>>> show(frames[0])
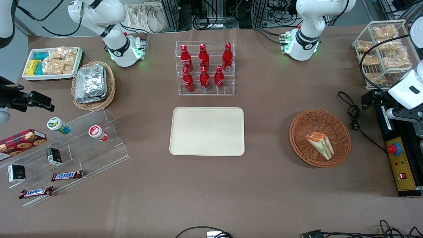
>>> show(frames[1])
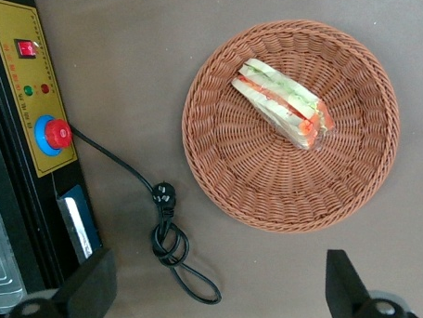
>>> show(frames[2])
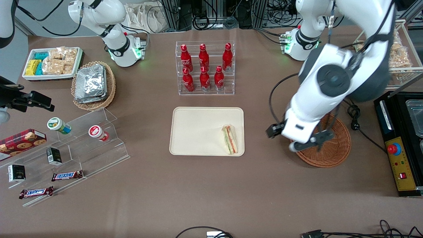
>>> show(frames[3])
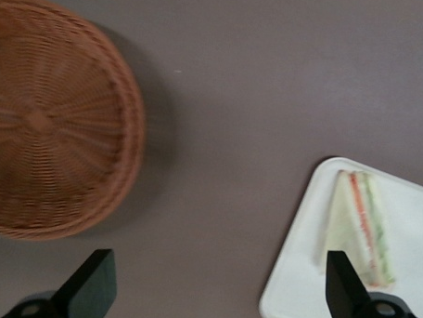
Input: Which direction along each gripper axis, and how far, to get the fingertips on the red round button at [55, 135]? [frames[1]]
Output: 25.7 centimetres to the left, 0.1 centimetres up, 34.0 centimetres forward.
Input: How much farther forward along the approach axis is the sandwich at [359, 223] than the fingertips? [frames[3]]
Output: 32.0 centimetres.
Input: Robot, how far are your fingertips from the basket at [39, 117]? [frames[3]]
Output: 40.8 centimetres.
